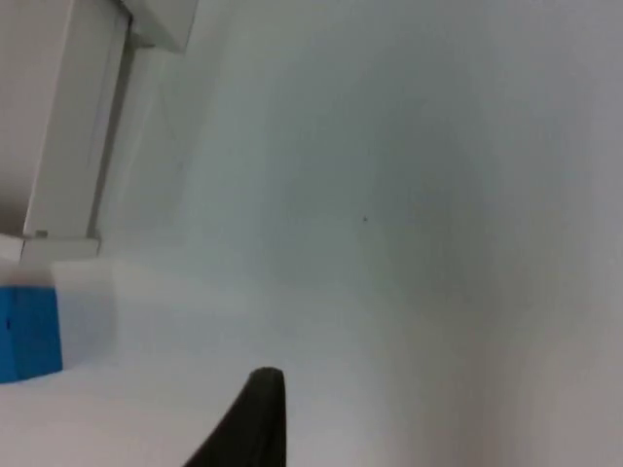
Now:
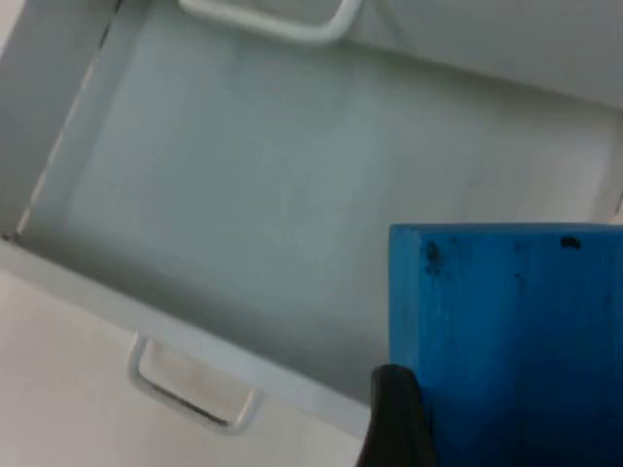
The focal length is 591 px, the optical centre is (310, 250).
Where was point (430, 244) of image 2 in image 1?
moved
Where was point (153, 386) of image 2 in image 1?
out of view
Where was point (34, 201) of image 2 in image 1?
out of view
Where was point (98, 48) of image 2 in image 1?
out of view
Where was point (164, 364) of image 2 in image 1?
out of view
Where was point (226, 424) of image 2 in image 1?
out of view
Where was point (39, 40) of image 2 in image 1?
out of view
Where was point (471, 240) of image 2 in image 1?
moved
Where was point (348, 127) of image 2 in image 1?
out of view
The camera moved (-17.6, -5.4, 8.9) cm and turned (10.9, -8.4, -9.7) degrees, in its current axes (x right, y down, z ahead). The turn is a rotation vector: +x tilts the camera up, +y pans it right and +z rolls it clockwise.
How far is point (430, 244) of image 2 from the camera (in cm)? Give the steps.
Match in image 1: it moved, so can't triangulate
Estimated depth ≈ 10.8 cm
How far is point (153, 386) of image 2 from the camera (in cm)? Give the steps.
Match in image 1: out of view, so can't triangulate
Estimated depth ≈ 31.8 cm
